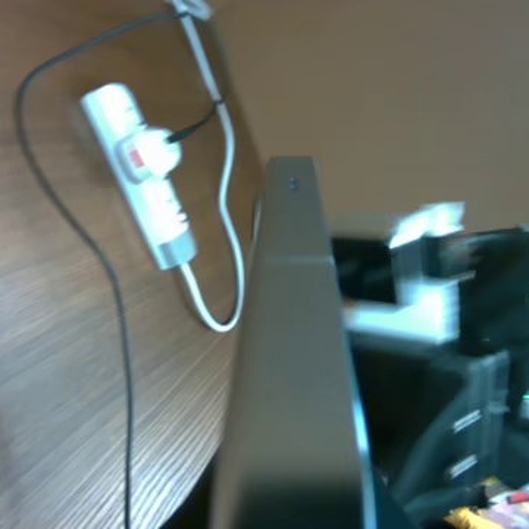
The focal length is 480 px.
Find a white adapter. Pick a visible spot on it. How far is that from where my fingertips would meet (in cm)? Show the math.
Where the fingertips would meet: at (286, 434), depth ≈ 9.5 cm
White adapter: at (144, 156), depth ≈ 47.5 cm
Forward = object depth − fingertip depth = 47.5 − 9.5 = 38.0 cm
Right of the fingertips ≈ -14.5 cm
Down from the fingertips ≈ -14.2 cm
Distance = √(forward² + right² + down²) = √(38.0² + (-14.5)² + (-14.2)²) = 43.1 cm
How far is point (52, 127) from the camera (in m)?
0.44
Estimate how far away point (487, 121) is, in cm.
76.2
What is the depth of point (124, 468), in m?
0.41
